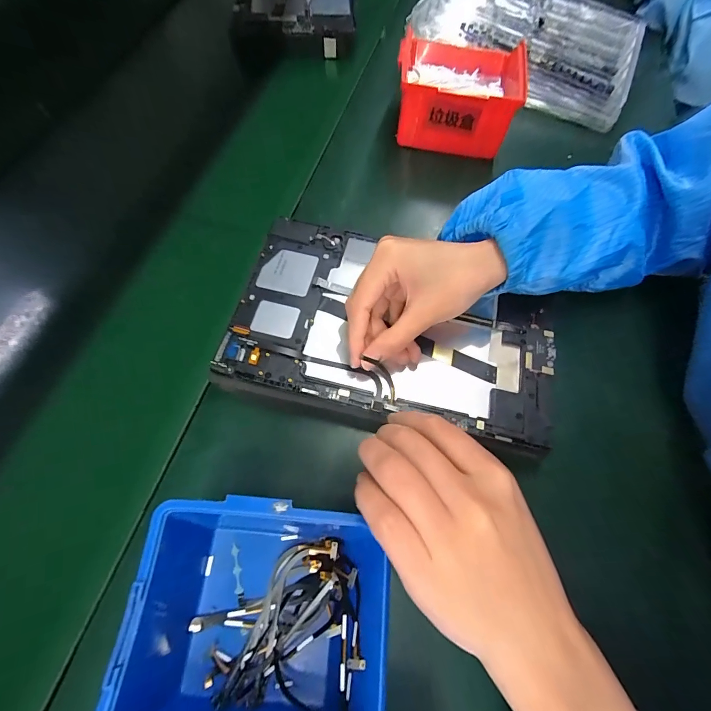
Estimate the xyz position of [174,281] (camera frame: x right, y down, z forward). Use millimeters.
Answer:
(-169, -69, 325)

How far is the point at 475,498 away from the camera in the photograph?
153mm

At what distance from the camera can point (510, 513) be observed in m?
0.152

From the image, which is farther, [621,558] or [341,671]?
[621,558]

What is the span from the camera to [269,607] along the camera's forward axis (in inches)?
8.41

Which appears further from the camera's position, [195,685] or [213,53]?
[213,53]

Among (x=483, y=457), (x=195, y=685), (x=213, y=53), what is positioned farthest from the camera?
(x=213, y=53)

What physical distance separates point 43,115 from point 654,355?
0.819 metres

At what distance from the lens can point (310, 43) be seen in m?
0.453

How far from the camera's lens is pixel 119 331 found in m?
0.311

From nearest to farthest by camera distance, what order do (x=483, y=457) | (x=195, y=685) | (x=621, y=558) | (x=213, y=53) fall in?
(x=483, y=457)
(x=195, y=685)
(x=621, y=558)
(x=213, y=53)

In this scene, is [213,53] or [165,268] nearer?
[165,268]

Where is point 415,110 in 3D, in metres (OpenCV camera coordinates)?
(0.061, -0.250, 0.355)

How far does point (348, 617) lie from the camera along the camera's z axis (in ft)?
0.650

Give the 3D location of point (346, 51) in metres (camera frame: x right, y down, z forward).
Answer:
(-0.012, -0.406, 0.467)

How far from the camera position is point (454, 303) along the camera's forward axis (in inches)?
9.11

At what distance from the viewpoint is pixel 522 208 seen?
0.236 metres

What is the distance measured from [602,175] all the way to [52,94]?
0.706m

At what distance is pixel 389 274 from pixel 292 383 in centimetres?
10.1

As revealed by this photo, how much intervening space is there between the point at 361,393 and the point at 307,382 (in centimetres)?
4.0

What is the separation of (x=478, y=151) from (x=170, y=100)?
0.517 metres

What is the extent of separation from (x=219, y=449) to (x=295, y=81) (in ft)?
1.610

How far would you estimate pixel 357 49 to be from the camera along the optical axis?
1.532ft
